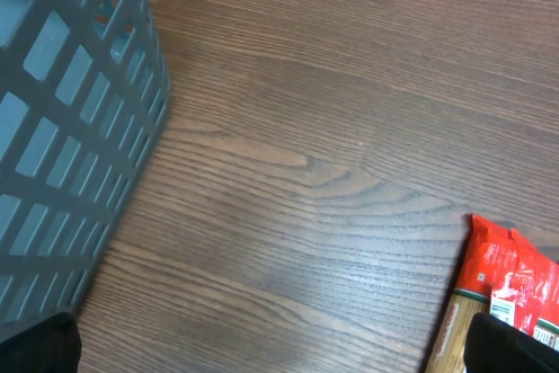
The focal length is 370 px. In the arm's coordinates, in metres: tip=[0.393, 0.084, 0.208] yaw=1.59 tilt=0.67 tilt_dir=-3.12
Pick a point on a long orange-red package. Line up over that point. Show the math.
Long orange-red package: at (509, 274)
Spot straight below the gripper: (267, 300)
Offset right in the image ≈ 0.182 m
Offset up in the image ≈ 0.022 m
Image right, in the arm's axes = (cos(yaw), sin(yaw)) = (cos(1.59), sin(1.59)) = (-0.019, 1.000)
Image up, in the arm's axes = (-sin(yaw), cos(yaw)) = (-1.000, -0.019)
Move = offset right × image right + offset up × image up = 0.182 × (-0.019, 1.000) + 0.022 × (-1.000, -0.019) = (-0.025, 0.182) m
Target = tip + move = (0.393, 0.084) + (-0.025, 0.182) = (0.368, 0.266) m
Length of the move = √((-0.025)² + 0.182²) = 0.184 m
Lined up before the move (within 0.02 m)? 0.184 ≥ 0.02, so no
